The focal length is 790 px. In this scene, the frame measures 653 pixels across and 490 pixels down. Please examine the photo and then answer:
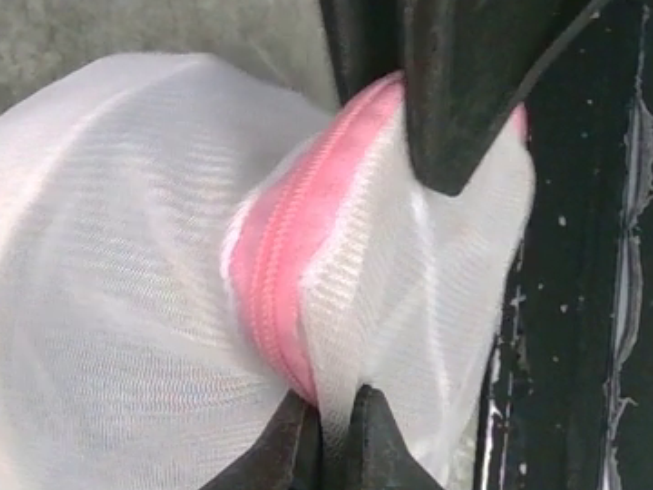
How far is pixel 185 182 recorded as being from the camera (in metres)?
0.170

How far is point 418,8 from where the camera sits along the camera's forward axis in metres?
0.121

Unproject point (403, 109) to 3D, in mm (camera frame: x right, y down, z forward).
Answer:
(13, -23, 134)

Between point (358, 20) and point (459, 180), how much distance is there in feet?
0.107

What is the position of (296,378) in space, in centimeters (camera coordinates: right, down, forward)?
(-0.4, 2.1, 12.0)

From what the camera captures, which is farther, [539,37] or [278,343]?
[539,37]

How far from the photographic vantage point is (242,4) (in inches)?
13.65

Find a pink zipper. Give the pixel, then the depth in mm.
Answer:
(272, 258), 115 mm

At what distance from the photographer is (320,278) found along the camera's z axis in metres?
0.114

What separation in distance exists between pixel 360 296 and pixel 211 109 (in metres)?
0.078

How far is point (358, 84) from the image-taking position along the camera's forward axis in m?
0.142

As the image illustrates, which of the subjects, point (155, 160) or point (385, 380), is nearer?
point (385, 380)

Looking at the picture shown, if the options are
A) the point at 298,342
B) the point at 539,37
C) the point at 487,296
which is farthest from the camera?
the point at 487,296

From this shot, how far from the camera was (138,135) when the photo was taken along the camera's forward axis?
17.6 centimetres

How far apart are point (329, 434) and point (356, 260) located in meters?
0.027

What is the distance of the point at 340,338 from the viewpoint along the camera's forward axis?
11.9cm

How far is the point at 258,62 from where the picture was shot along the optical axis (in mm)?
347

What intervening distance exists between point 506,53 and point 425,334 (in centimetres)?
5.3
